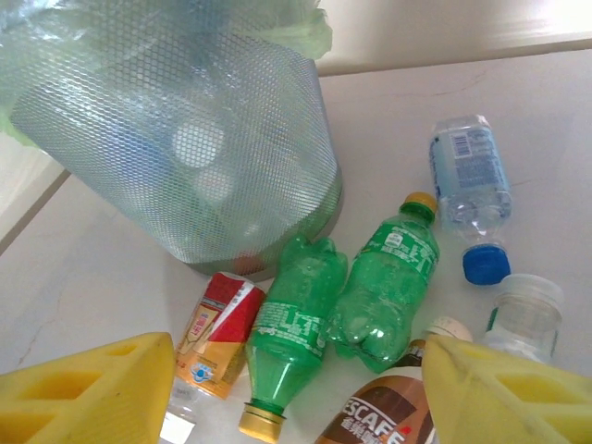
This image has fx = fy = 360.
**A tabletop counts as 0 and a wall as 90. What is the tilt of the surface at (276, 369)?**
26 deg

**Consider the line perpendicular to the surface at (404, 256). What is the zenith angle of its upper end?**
31 deg

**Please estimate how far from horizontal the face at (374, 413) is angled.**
17 deg

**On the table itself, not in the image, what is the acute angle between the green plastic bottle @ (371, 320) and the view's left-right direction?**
62 deg

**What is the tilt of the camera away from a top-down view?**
43 deg

